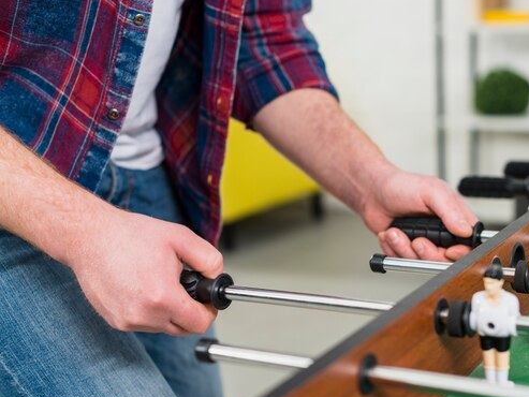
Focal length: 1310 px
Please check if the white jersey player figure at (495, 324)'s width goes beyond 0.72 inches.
yes
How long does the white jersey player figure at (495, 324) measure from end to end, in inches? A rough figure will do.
4
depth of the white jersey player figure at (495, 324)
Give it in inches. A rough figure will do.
43
